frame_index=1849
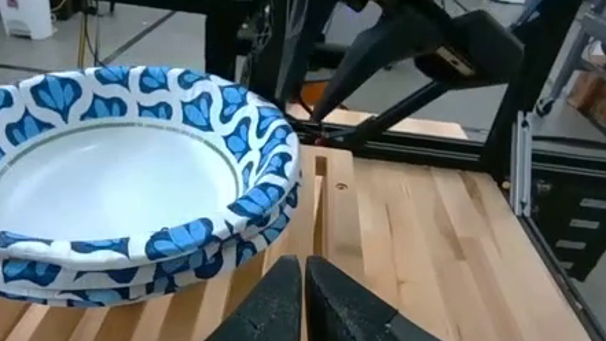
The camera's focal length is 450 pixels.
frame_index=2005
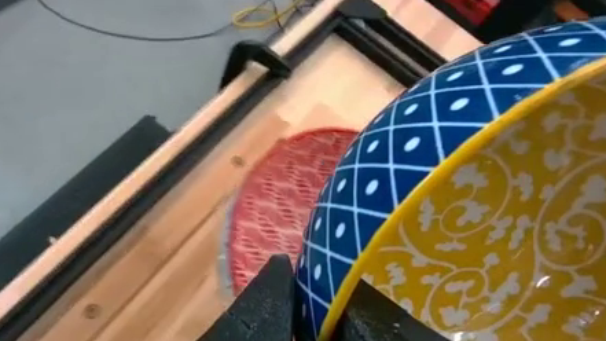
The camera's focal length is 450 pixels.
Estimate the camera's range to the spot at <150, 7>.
157.5 cm.
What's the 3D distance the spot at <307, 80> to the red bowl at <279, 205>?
About 41.0 cm apart.
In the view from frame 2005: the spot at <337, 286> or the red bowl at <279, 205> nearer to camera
the spot at <337, 286>
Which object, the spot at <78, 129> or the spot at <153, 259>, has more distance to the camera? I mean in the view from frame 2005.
The spot at <78, 129> is more distant.
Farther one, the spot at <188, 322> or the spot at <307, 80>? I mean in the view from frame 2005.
The spot at <307, 80>, by depth.
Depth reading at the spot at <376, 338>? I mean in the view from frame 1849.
Its depth is about 6.5 cm.
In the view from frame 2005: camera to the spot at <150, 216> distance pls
44.8 cm or so.
